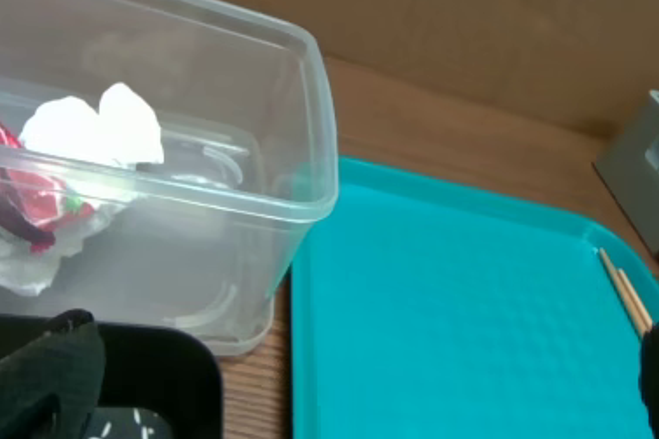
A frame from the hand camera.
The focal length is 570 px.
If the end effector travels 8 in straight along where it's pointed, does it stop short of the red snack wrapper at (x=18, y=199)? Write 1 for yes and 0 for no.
0
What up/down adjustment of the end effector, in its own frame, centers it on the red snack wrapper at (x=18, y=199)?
Down: 1.4 in.
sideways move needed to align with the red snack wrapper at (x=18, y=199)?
Left: 5.0 in.
